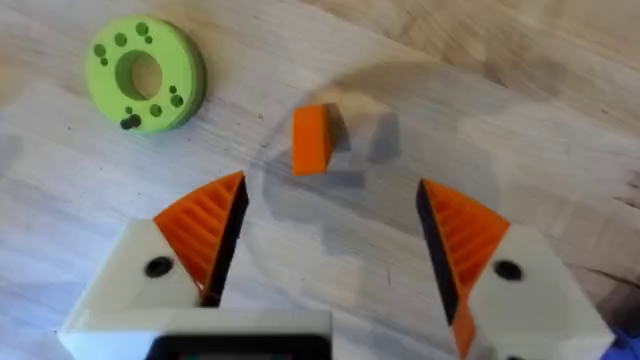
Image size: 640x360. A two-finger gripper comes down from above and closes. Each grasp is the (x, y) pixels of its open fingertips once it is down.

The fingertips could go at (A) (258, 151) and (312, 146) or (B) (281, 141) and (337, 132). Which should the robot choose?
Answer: B

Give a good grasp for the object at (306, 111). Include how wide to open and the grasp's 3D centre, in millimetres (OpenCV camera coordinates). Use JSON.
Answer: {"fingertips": [[283, 144], [338, 139]], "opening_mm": 36, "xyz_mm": [-9, -21, 240]}

